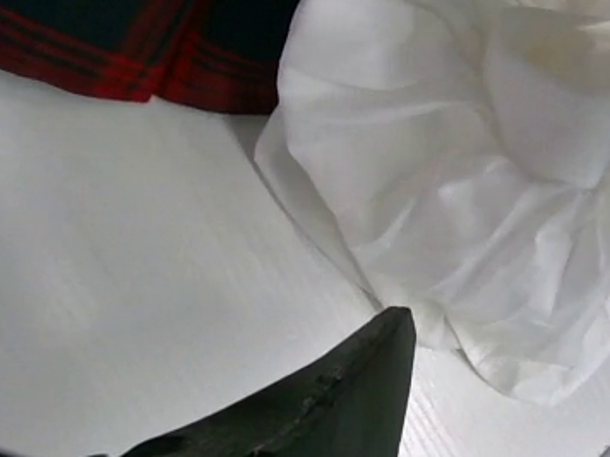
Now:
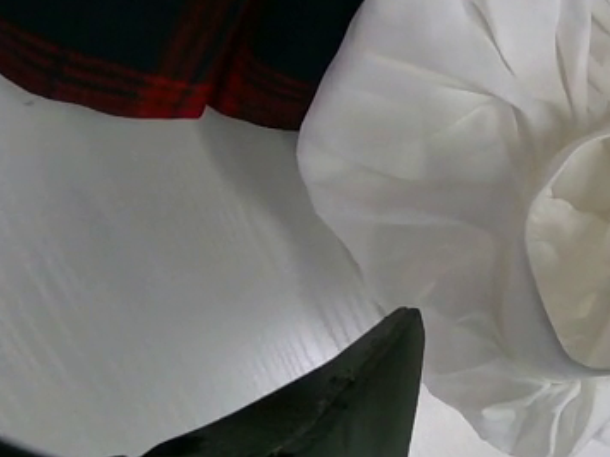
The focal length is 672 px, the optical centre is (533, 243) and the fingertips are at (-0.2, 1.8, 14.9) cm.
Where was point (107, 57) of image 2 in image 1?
[81, 33]
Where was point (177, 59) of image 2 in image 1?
[137, 40]
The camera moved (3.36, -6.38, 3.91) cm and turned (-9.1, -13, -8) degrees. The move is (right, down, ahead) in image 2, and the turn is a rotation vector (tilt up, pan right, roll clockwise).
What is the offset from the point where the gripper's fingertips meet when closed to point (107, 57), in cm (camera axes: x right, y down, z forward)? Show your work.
In image 1: (81, 33)
Lens distortion: small
With the camera's turn undone = (81, 33) rotated by (9.1, 13, 8) degrees = (292, -109)
Disparity in x = 292 - 107 = 185 px
Pixels from centre = 292 - 533 = -241 px
Depth = (focal length * move right - pixels from centre * move ahead) / disparity = (672 * 3.36 - (-241) * 3.91) / 185 = (2257.92 - (-942.31)) / 185 = 3200.23 / 185 = 17.3 cm
Right of the camera ~ -11.1 cm
Down from the camera ~ -4.9 cm
Offset = (right, down, depth) - fingertips = (-11.1, -4.9, 17.3) - (-0.2, 1.8, 14.9) = (-10.9, -6.7, 2.4) cm
Would closing now pinch that exact spot? no
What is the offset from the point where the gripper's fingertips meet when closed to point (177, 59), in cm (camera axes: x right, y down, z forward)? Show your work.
In image 1: (137, 40)
Lens distortion: small
With the camera's turn undone = (137, 40) rotated by (9.1, 13, 8) degrees = (339, -99)
Disparity in x = 339 - 177 = 162 px
Pixels from centre = 339 - 533 = -194 px
Depth = (focal length * move right - pixels from centre * move ahead) / disparity = (672 * 3.36 - (-194) * 3.91) / 162 = (2257.92 - (-758.54)) / 162 = 3016.46 / 162 = 18.6 cm
Right of the camera ~ -10.0 cm
Down from the camera ~ -5.2 cm
Offset = (right, down, depth) - fingertips = (-10.0, -5.2, 18.6) - (-0.2, 1.8, 14.9) = (-9.8, -7.0, 3.7) cm
Would closing now pinch that exact spot? no
